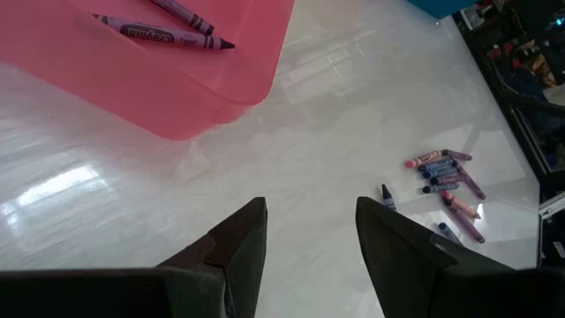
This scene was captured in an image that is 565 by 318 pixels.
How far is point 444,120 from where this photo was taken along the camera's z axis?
0.43m

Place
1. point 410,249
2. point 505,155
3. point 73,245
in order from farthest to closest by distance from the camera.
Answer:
point 505,155
point 73,245
point 410,249

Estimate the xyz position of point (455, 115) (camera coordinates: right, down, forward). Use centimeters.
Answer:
(28.3, -7.5, 47.0)

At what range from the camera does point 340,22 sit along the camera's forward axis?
0.34 metres

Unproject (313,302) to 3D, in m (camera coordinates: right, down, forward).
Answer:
(0.019, 0.093, 0.187)

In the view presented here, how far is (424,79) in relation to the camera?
0.44m

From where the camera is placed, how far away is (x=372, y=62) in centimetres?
35.5

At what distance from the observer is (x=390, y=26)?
424 mm

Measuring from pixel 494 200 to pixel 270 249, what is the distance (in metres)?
0.43

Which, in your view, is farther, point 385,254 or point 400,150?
point 400,150

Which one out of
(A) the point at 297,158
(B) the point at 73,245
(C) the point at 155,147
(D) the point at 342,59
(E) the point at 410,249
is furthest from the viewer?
(D) the point at 342,59

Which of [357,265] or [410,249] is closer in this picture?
[410,249]

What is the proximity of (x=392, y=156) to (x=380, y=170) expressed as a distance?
0.104 feet

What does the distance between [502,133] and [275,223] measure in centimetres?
63.5

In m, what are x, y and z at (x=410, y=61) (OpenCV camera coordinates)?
(0.190, -0.150, 0.430)

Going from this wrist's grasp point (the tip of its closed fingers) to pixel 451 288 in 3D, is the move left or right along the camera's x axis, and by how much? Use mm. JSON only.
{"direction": "right", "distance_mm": 21}

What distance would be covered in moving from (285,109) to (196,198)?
104mm

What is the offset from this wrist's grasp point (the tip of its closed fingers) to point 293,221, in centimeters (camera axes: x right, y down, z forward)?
(-0.4, 2.3, 9.1)

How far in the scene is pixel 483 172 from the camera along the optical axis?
1.502 feet

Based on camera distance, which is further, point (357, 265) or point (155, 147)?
point (357, 265)

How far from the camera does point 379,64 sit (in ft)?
1.19

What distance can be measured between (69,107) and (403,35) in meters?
0.45

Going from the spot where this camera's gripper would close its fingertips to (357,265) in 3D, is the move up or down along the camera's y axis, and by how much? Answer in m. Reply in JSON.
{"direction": "down", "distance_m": 0.063}

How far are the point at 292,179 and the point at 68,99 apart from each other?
14.1 cm

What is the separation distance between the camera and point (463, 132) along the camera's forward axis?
46.3 centimetres

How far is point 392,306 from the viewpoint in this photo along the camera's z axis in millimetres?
78

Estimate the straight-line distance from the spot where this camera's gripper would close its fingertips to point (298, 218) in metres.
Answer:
0.10
